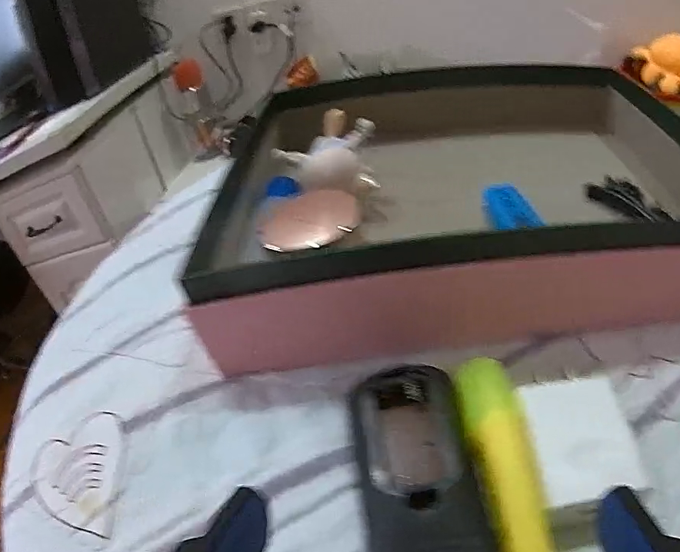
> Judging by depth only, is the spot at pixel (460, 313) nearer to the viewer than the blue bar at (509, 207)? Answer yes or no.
yes
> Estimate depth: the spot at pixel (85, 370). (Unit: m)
Maybe 0.243m.
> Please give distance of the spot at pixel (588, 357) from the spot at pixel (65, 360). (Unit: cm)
About 29.0cm, straight-line.
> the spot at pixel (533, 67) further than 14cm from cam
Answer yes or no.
yes
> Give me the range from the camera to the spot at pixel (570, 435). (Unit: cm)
Its depth is about 14.1cm.
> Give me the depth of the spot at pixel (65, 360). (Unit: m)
Around 0.256m.
